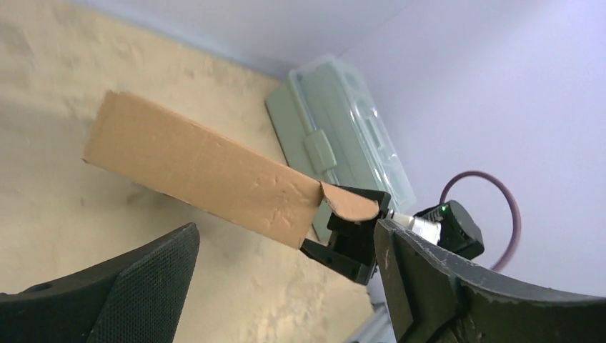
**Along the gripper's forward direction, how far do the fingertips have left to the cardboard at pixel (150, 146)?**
103 mm.

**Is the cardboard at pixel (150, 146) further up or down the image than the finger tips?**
Up.

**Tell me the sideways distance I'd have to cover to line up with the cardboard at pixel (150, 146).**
120 mm left.

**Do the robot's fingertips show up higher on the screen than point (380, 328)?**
Yes.

